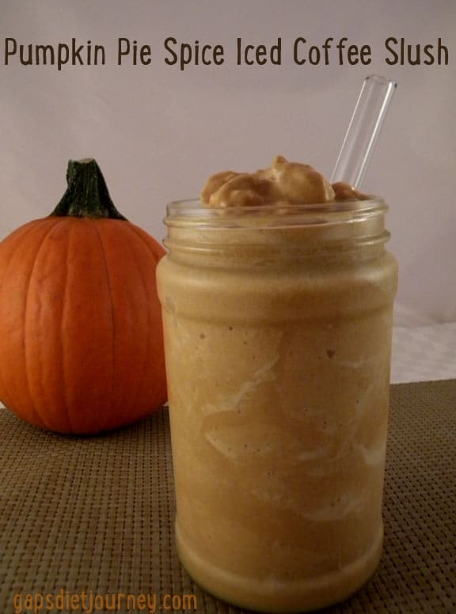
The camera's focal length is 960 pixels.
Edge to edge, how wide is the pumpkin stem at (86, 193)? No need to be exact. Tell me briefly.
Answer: Close to 0.03m.
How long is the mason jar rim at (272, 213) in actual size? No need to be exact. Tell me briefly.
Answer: Somewhere around 0.07m.
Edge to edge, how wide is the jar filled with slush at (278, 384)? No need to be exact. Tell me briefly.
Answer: 0.07m
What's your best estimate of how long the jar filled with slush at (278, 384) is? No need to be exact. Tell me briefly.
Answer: I'd say 0.15m.
